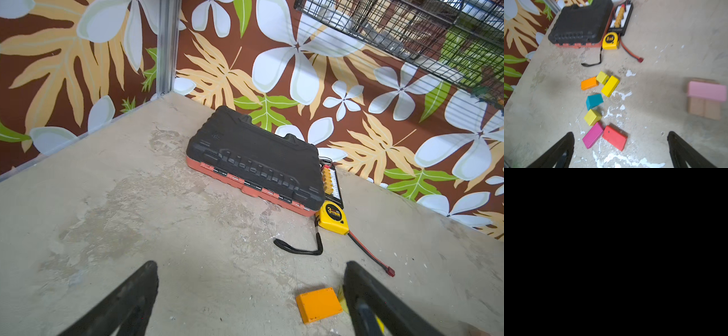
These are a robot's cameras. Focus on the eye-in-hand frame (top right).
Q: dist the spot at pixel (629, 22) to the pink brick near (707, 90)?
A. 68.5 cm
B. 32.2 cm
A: B. 32.2 cm
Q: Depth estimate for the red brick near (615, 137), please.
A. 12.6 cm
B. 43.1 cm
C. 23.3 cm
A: C. 23.3 cm
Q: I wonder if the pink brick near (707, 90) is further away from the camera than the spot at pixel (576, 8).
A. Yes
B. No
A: B. No
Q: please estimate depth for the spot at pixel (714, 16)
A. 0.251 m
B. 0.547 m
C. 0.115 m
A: A. 0.251 m
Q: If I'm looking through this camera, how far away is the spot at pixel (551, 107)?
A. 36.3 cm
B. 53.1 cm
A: A. 36.3 cm
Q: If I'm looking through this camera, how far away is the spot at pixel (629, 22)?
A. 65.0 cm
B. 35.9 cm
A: B. 35.9 cm
